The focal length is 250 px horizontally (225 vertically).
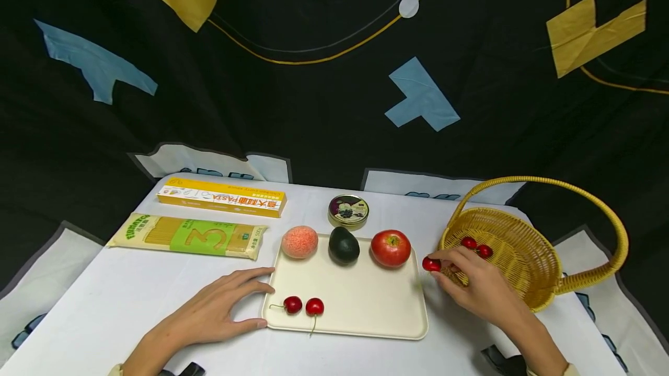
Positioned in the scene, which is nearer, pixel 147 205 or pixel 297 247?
pixel 297 247

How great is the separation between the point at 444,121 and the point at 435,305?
404mm

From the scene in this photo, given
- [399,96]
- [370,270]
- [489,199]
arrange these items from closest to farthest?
1. [399,96]
2. [370,270]
3. [489,199]

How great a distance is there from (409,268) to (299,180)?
0.368 meters

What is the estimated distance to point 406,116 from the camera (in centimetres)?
50.1

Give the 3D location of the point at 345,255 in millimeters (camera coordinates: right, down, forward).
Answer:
(7, 156, 517)

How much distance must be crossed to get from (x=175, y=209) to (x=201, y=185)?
80mm

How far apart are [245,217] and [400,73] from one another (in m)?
0.459

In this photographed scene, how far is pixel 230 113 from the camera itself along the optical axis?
1.629 feet

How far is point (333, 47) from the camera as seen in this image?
399 mm

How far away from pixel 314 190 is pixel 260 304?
13.54 inches

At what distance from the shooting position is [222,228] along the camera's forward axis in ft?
1.787

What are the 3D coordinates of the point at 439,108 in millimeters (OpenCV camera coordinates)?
(183, -166, 478)

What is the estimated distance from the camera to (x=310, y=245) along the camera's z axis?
50.8 cm

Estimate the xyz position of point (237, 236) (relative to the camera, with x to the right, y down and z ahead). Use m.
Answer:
(-0.220, 0.115, 0.534)

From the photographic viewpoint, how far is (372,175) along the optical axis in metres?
0.659

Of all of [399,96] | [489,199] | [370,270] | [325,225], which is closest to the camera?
[399,96]

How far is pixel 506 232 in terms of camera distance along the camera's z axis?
2.062 feet

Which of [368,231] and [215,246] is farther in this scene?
[368,231]

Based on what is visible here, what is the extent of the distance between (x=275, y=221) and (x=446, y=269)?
381mm

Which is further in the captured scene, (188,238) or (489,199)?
(489,199)

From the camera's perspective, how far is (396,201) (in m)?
0.698

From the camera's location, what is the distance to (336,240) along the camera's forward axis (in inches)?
20.69
